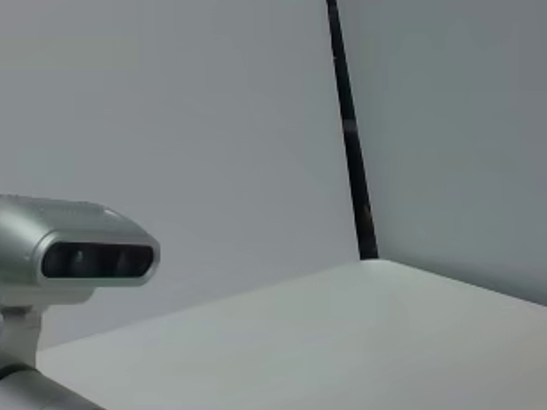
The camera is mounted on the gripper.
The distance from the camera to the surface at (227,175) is 97 cm.
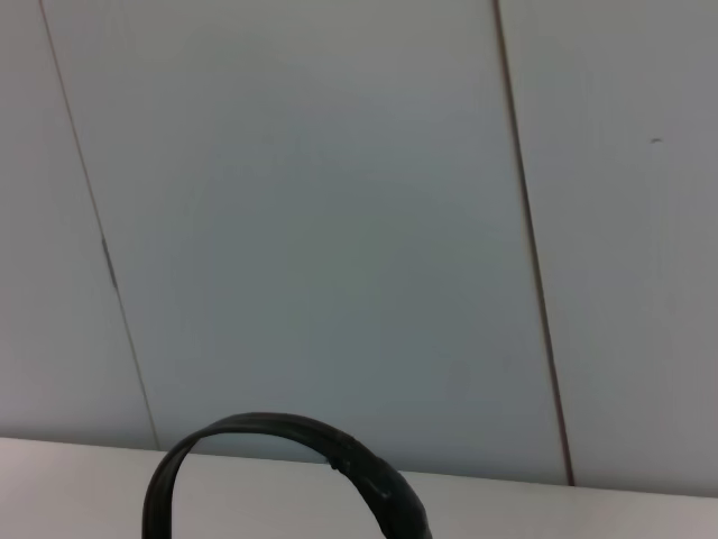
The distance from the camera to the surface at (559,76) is 40 cm.
